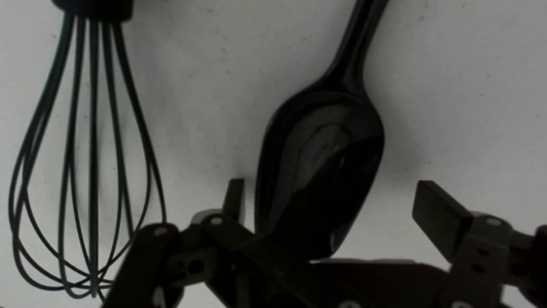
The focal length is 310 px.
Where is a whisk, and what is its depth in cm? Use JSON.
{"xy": [101, 14], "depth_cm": 10.0}
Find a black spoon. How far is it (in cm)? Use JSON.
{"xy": [323, 139], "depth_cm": 12.5}
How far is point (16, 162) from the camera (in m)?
0.15
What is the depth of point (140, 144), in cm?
14.6
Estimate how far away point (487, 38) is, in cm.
12.5
